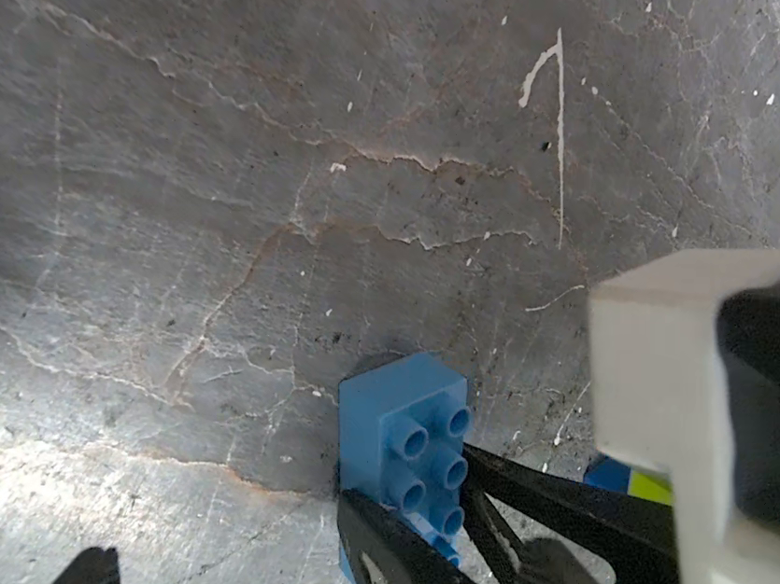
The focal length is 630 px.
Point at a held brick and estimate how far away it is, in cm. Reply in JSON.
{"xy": [415, 453], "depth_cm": 17.4}
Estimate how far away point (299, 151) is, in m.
0.15
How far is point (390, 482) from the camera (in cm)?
17.5
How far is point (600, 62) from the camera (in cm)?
20.6
